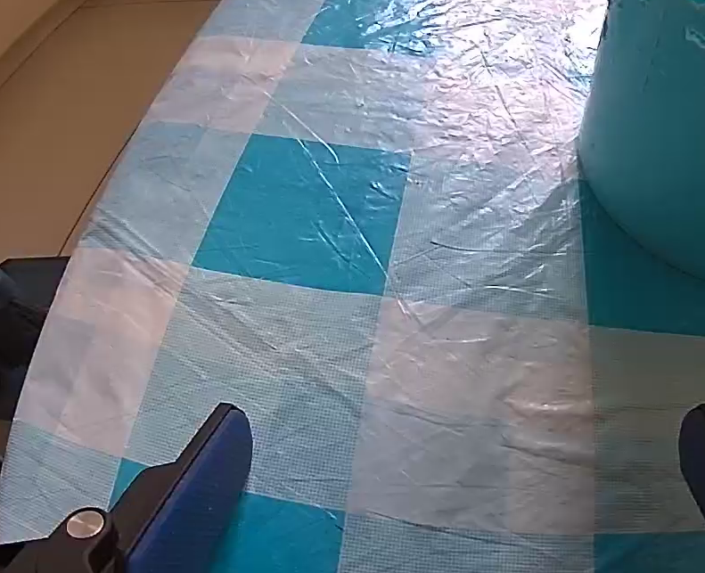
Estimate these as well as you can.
Query: Give me the depth of the spot at pixel (63, 302).
(a) 0.148 m
(b) 0.090 m
(c) 0.055 m
Result: (a)
Query: the depth at the spot at pixel (194, 241)?
(a) 0.158 m
(b) 0.300 m
Result: (a)
Query: Identify whichever of the spot at pixel (20, 277) and the spot at pixel (689, 541) lies farther from the camera.
(a) the spot at pixel (689, 541)
(b) the spot at pixel (20, 277)
Result: (b)
Query: Tell me the distance between the camera and the spot at pixel (77, 102).
(a) 0.920 m
(b) 0.471 m
(c) 0.241 m
Result: (a)
